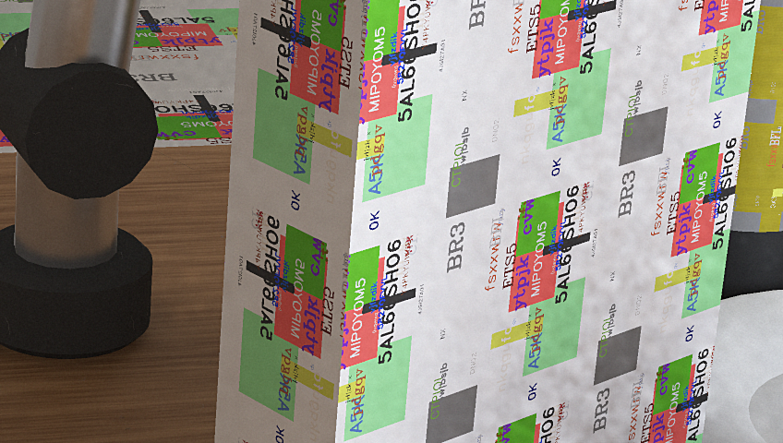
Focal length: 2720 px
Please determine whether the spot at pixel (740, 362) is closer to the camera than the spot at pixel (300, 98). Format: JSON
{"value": false}
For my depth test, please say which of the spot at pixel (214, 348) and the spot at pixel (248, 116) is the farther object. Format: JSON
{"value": "spot at pixel (214, 348)"}
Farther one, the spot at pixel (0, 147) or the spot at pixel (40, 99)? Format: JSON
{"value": "spot at pixel (0, 147)"}
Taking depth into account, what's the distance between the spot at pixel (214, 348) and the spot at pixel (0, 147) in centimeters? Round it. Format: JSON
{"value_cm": 243}
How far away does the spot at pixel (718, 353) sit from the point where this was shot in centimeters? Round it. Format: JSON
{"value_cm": 112}
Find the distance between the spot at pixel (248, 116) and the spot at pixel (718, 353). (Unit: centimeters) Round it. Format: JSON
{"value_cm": 32}
